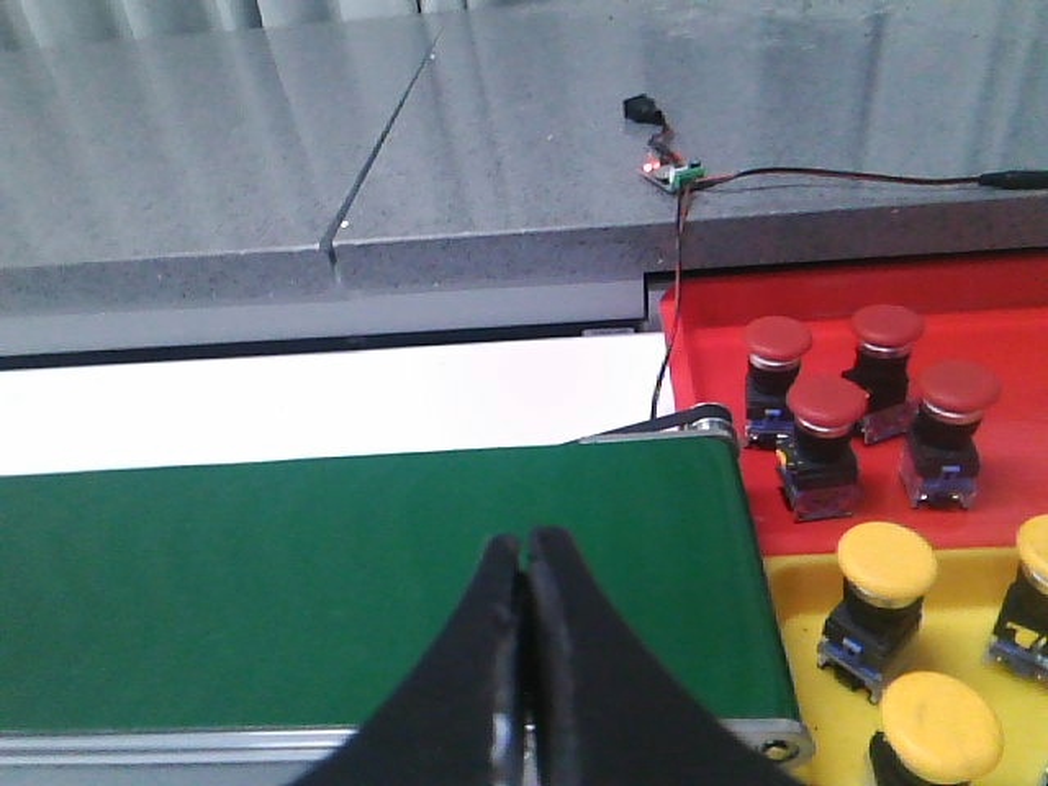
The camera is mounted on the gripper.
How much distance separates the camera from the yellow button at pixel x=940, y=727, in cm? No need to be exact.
27 centimetres
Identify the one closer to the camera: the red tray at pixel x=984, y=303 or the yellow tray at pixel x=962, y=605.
the yellow tray
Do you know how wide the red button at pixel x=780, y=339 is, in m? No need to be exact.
0.03 metres
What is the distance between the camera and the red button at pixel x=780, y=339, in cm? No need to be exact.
45 centimetres
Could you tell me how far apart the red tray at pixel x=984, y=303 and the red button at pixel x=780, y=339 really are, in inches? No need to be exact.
9 inches
